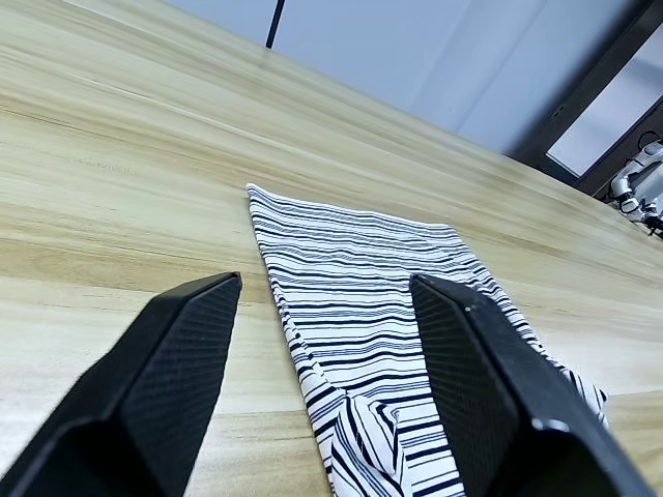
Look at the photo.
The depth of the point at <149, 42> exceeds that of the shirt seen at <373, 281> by 162 millimeters.
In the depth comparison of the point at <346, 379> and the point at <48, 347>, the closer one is the point at <48, 347>.
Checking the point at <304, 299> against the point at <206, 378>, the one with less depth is the point at <206, 378>.
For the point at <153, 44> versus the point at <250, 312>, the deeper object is the point at <153, 44>.
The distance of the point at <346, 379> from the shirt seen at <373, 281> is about 112 millimeters.
